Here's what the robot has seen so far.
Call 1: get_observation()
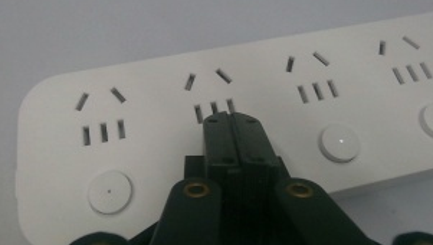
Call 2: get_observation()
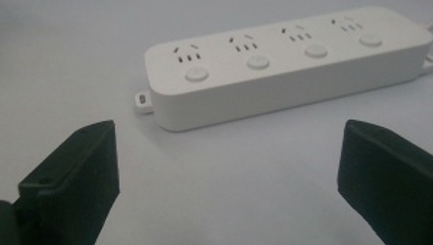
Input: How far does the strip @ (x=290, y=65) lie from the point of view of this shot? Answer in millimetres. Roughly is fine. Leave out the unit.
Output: 206
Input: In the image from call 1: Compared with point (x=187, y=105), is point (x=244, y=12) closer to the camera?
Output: no
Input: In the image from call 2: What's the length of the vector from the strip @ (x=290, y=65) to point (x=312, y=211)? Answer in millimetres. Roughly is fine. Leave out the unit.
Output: 93
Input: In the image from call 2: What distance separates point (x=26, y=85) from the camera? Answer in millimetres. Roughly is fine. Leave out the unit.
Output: 252
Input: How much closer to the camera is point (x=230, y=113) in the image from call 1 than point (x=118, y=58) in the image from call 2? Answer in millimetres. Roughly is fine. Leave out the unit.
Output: 162
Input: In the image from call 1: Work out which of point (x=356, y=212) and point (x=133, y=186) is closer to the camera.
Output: point (x=133, y=186)
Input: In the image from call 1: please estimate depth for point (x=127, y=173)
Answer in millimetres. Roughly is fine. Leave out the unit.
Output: 107
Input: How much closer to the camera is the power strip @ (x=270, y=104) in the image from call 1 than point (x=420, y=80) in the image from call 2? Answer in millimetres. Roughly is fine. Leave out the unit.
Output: 122
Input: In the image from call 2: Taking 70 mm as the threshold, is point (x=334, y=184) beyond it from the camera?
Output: yes
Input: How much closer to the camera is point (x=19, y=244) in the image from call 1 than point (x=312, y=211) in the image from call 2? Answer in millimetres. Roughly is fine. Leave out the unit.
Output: 41
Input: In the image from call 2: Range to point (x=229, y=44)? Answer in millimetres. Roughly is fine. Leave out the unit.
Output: 229
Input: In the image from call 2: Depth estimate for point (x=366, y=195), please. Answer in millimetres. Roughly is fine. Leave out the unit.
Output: 89
